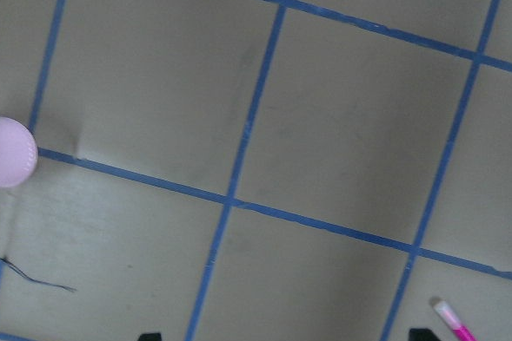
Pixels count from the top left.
If you listed the objects in the order a Hebrew reader scans a line, which comes first, the cup at 4,147 or the purple pen at 441,306? -> the purple pen
If the camera pans right, does the purple pen at 441,306 leave the frame earlier or later than whatever is at the centre right now? -> later
Would you disagree or agree that, from the camera's view, the cup at 4,147 is not on the gripper's right? -> agree
Pushing a blind up over this picture from the bottom, which disappears first: the cup at 4,147 or the purple pen at 441,306? -> the purple pen
